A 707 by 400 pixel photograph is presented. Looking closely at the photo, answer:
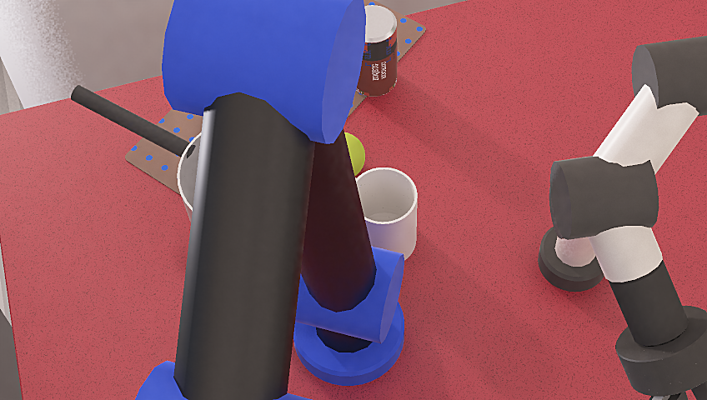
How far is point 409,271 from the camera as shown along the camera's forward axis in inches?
56.06

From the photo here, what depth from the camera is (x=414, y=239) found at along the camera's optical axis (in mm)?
1424

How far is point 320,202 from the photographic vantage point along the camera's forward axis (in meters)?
0.935

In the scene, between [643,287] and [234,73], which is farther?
[643,287]

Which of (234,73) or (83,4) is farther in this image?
(83,4)

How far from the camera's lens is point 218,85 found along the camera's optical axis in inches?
29.16

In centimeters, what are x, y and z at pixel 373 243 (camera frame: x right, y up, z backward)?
(2.4, -5.4, -138.5)

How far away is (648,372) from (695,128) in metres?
0.672

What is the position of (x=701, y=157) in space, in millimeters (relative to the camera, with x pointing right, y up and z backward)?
(464, 56, -1503)

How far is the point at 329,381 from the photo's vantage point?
133.6 cm

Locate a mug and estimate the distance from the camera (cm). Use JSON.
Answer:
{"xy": [388, 204], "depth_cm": 145.1}

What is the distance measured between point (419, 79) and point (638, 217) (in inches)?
28.48

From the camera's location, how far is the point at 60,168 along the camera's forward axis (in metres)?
1.530

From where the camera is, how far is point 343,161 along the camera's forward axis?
35.97 inches

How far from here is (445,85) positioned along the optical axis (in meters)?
1.585

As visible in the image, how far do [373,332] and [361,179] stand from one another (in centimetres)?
22.9

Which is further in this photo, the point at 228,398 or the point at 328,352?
the point at 328,352

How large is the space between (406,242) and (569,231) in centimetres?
50.0
